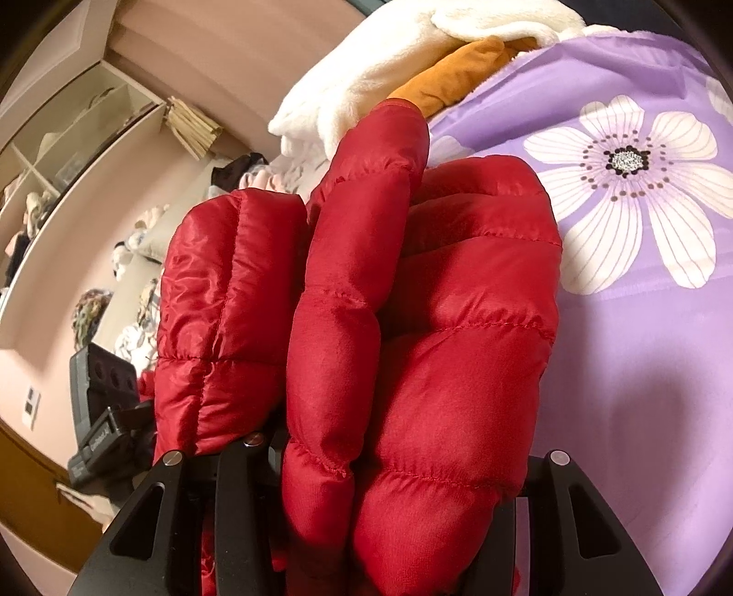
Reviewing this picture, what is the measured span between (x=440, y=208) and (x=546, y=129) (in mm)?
272

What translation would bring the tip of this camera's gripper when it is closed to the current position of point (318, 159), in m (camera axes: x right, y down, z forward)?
(-0.119, -0.419, 0.494)

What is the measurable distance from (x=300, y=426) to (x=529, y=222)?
0.312 feet

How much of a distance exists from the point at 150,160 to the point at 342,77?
5.075 ft

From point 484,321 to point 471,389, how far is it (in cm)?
1.9

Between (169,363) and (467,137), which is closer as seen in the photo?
(169,363)

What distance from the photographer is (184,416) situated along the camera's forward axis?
0.253ft

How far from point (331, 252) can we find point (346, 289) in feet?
0.038

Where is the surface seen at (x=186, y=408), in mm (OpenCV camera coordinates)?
(-60, 32, 77)

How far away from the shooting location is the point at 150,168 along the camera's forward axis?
43.80 inches

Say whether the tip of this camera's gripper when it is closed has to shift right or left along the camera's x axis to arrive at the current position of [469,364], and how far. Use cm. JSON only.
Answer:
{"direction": "right", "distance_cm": 2.5}

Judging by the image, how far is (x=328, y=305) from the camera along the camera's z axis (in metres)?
0.069

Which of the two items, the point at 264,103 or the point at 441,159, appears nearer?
the point at 441,159

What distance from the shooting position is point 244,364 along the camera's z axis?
8.7 cm

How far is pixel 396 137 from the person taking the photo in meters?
0.076

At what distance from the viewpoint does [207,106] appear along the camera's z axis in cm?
108.4

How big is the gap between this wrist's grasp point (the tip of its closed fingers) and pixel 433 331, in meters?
0.063

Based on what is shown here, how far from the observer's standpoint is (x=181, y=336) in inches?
3.24

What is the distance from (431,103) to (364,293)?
0.348m

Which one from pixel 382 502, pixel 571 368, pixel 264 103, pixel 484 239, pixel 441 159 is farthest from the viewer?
pixel 264 103

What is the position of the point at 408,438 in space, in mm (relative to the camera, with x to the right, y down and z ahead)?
(11, 31, 64)

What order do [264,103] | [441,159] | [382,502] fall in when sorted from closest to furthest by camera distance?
[382,502]
[441,159]
[264,103]

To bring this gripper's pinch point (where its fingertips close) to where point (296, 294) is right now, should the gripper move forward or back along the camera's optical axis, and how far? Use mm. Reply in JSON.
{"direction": "back", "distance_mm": 30}

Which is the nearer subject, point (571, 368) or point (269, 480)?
point (269, 480)

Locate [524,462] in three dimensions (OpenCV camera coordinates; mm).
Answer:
(40, 37, 56)

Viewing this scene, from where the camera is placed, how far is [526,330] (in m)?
0.066

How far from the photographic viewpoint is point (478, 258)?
0.079 metres
